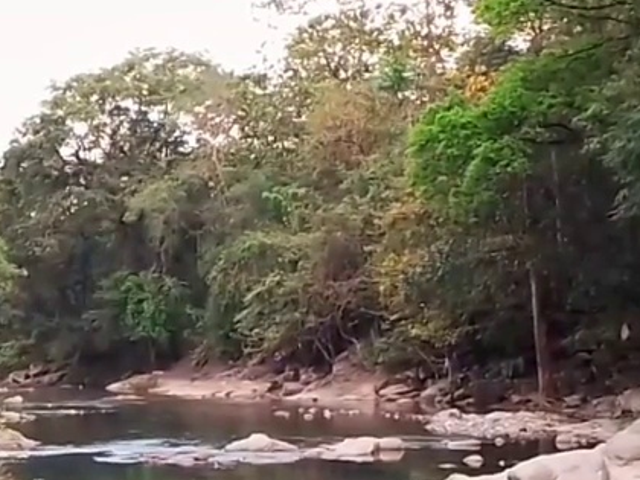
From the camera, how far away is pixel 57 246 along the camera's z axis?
4703 centimetres

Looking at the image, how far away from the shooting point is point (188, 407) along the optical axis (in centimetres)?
3541

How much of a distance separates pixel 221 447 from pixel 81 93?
2583cm

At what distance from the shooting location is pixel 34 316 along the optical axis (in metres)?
50.2

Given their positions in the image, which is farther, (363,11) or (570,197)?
(363,11)

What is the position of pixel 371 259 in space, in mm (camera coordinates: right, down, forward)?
(1070, 419, 33447)

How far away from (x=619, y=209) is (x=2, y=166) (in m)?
31.0

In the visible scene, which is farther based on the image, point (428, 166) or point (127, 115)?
point (127, 115)

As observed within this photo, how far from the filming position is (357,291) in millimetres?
34813

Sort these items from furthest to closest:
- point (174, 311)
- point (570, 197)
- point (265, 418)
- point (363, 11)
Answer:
point (174, 311) → point (363, 11) → point (265, 418) → point (570, 197)

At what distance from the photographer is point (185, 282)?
45736 millimetres

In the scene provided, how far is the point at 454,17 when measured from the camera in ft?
115

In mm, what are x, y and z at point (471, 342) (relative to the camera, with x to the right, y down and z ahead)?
(2861, 1934, 30057)

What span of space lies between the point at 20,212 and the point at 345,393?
15.8 metres

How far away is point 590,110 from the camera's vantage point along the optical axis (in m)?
22.5

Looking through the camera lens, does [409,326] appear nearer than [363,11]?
Yes

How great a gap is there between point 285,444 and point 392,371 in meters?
12.9

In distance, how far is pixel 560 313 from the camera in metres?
27.9

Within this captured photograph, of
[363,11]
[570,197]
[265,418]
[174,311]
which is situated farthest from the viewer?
[174,311]

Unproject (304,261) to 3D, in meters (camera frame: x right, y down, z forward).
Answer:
(-0.37, 0.48, 35.69)

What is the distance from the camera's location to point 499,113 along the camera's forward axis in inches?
973

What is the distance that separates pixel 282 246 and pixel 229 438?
11.7m

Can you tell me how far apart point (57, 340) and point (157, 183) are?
7.74m
